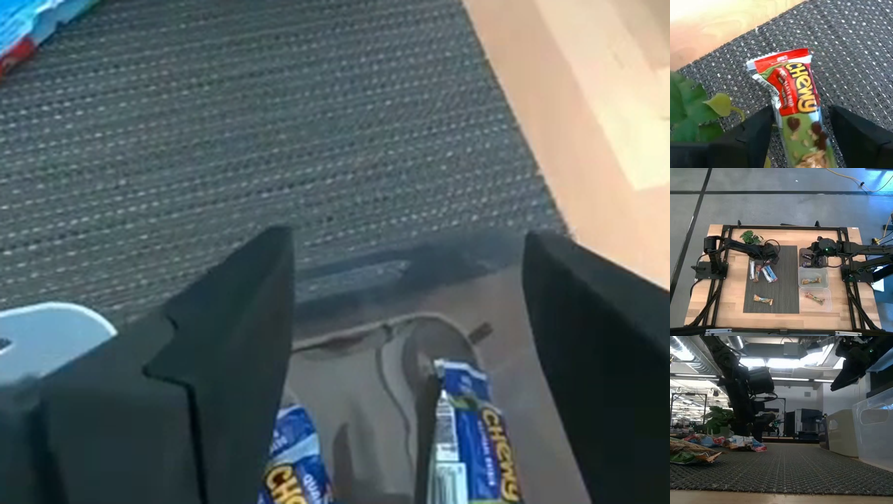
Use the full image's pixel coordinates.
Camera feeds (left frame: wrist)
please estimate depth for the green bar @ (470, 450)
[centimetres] Roughly 23.4 centimeters from the viewpoint.
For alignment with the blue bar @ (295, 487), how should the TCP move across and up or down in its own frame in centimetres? I'd say 3.0 centimeters left and 13.2 centimeters down.
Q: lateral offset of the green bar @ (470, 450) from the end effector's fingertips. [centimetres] Close to 3.4 centimeters right.
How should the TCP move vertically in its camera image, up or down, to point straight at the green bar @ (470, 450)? Looks like down.
